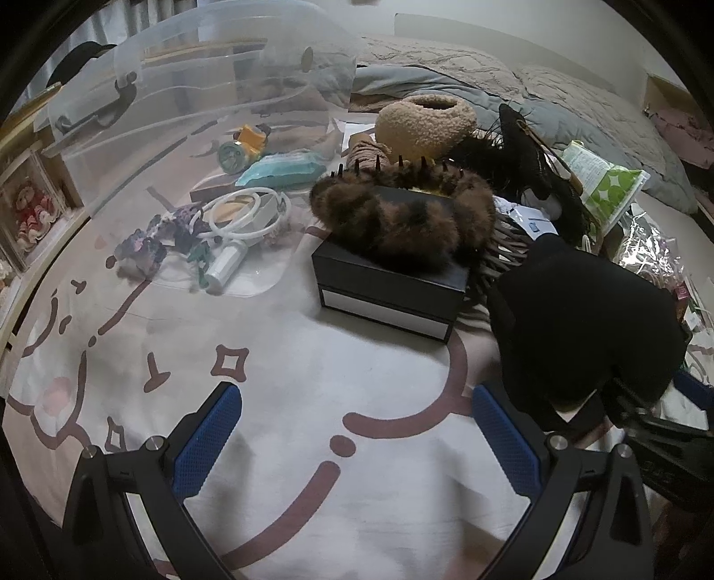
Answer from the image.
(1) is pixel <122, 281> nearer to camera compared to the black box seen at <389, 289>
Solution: No.
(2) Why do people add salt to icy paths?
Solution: Salt lowers the freezing point of water, which helps the ice melt.
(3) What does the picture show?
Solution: Two gripper jaws with blue pads reach over a pale patterned cloth, with a black box, a furry brown ring, a clear plastic bin and other clutter near a bed.
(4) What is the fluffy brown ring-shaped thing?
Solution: It looks like a furry headband or similar ring with dark spikes, in mottled brown.
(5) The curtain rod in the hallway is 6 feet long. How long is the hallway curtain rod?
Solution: The hallway curtain rod is 6 feet long.
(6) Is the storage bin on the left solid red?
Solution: No, it's clear plastic.
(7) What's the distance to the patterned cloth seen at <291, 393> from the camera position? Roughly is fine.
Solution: 6 inches.
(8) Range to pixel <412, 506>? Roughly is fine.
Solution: 4 inches.
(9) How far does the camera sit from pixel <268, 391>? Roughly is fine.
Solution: 6 inches.
